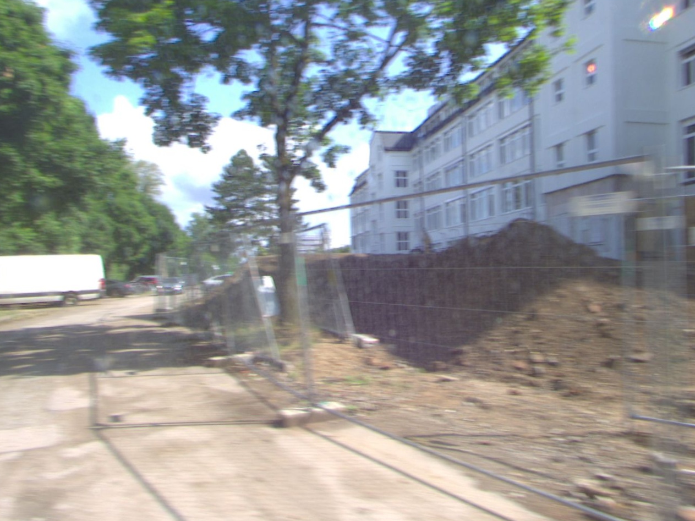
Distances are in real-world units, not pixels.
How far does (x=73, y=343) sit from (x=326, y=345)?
627cm

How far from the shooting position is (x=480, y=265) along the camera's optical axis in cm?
946

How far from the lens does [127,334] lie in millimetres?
13388

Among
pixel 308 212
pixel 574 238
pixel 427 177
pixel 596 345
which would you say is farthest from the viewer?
pixel 427 177

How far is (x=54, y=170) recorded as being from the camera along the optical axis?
1943 centimetres

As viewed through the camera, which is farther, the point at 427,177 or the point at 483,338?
the point at 427,177

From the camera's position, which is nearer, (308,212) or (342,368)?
(308,212)

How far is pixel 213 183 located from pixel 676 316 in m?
72.0

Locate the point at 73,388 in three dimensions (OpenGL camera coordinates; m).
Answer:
(-3.65, -1.64, -7.37)

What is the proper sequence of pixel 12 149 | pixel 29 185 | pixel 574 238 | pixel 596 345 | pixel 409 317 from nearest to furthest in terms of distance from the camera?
pixel 596 345 < pixel 409 317 < pixel 12 149 < pixel 29 185 < pixel 574 238

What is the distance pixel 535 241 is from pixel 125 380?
7076 millimetres

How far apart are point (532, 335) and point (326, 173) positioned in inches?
352

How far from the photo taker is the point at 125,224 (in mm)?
54860

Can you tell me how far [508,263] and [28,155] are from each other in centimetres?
1720

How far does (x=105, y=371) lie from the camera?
8.48 metres

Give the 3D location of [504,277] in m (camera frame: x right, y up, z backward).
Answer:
(2.64, -0.27, -8.94)

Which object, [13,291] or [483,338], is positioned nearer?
[483,338]

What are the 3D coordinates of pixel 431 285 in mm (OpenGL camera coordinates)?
(1644, -468, -10381)

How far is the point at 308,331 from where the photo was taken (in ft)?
33.1

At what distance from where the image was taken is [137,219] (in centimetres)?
5771

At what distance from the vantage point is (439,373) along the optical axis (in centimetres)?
743

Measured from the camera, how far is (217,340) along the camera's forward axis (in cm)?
1030

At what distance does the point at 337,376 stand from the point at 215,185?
233 feet
